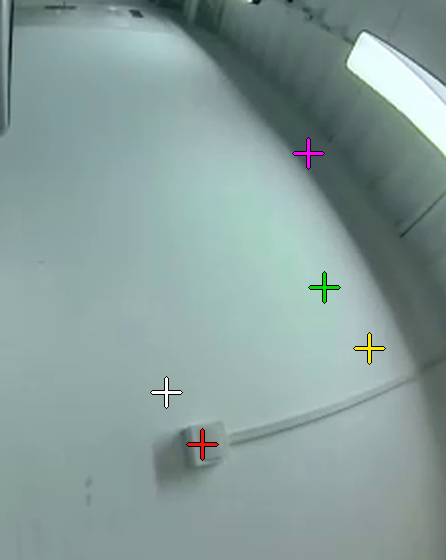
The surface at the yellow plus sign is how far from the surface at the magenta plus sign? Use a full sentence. The distance of the surface at the magenta plus sign from the surface at the yellow plus sign is about 1.058 meters.
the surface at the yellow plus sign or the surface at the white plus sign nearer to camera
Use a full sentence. In this photo, of the surface at the yellow plus sign and the surface at the white plus sign, the one closer to the camera is the surface at the white plus sign.
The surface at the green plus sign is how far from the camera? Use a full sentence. In this image, the depth of the surface at the green plus sign is roughly 1.078 meters.
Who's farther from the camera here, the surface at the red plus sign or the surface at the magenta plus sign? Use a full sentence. Of the surface at the red plus sign and the surface at the magenta plus sign, the one farther from the camera is the surface at the magenta plus sign.
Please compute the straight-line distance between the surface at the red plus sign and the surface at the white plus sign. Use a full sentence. Measured point to point, the surface at the red plus sign and the surface at the white plus sign are 0.144 meters apart.
